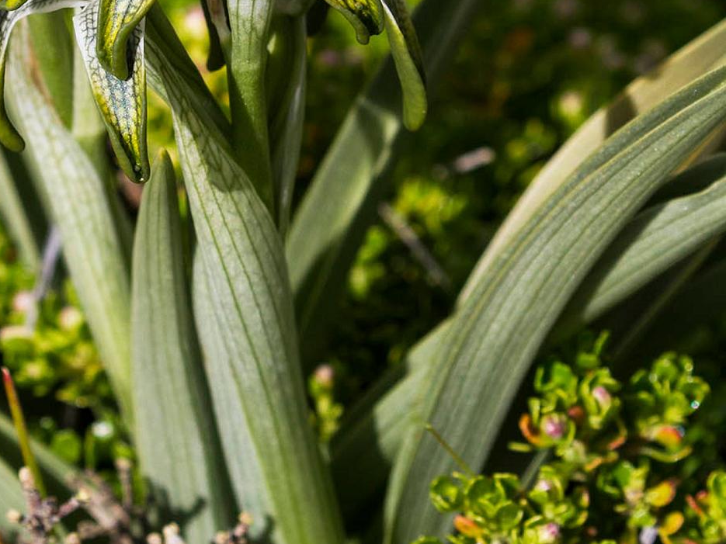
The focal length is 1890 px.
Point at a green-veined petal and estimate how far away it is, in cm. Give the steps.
Pixel: (117, 93)
Edge pixels: (90, 2), (144, 180)
Size in the image = √((144 − 90)² + (180 − 2)²) = 186 px
Real size ≈ 3.1 cm
Depth = focal length × real size / size in the image = 1890 × 3.1 / 186 = 31.5 cm
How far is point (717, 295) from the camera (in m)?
0.382
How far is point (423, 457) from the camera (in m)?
0.372
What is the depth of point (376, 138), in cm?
38.6
